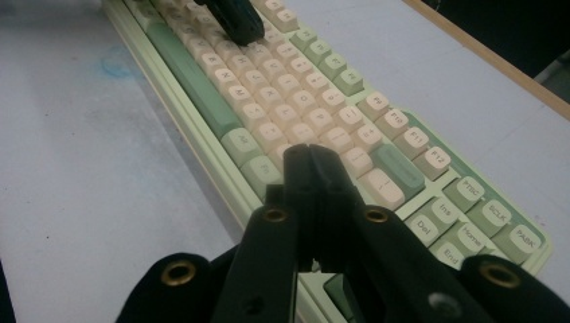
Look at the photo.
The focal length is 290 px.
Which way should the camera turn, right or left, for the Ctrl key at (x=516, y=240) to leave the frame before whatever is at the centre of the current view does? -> left
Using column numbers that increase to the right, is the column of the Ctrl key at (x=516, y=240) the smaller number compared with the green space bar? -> no
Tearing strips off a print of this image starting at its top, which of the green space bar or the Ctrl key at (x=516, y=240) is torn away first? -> the green space bar
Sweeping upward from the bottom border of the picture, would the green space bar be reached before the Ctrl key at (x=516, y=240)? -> no
